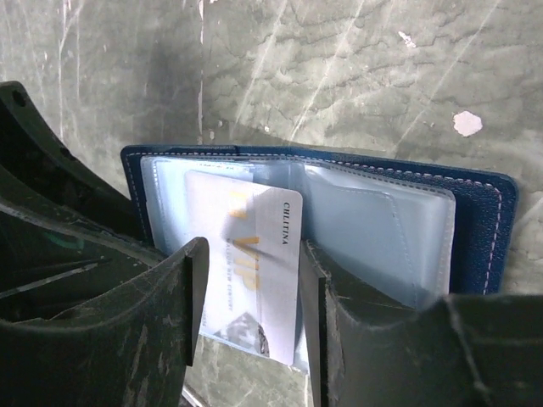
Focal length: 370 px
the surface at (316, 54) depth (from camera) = 129 mm
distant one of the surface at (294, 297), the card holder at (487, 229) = the surface at (294, 297)
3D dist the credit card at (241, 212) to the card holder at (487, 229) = 87 mm
